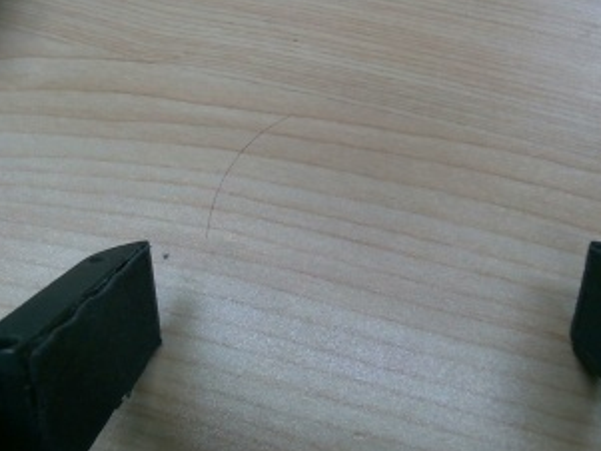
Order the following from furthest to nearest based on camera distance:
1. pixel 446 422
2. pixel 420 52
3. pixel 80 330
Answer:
pixel 420 52 > pixel 446 422 > pixel 80 330

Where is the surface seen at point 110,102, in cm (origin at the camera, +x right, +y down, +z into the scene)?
(-5.5, -3.6, 13.0)

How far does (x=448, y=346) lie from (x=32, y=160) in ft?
0.384

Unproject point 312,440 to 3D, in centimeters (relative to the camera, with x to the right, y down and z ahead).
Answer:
(0.3, 4.2, 8.5)

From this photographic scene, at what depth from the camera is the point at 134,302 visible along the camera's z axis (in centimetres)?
7.7

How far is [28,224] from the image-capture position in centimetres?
11.2

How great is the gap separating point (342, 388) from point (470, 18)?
12.2 centimetres

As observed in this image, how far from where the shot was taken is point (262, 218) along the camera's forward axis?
109mm

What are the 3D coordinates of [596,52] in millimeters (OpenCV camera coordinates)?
(92, -54, 129)

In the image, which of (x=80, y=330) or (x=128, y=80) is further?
(x=128, y=80)

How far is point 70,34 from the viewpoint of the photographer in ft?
0.475

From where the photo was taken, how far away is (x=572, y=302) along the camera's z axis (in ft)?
0.309

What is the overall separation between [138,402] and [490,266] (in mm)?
83

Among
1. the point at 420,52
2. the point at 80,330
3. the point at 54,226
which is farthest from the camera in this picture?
the point at 420,52

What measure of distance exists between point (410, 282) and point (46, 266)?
86 millimetres

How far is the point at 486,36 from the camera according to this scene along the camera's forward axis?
0.134 metres

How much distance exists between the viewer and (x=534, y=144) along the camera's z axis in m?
0.114

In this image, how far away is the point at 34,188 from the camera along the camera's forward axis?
4.62 inches

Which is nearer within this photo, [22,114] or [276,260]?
[276,260]

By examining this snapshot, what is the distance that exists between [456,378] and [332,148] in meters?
0.065

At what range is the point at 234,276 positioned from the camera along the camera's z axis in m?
0.102

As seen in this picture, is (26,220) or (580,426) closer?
(580,426)

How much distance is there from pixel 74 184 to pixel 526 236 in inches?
4.55
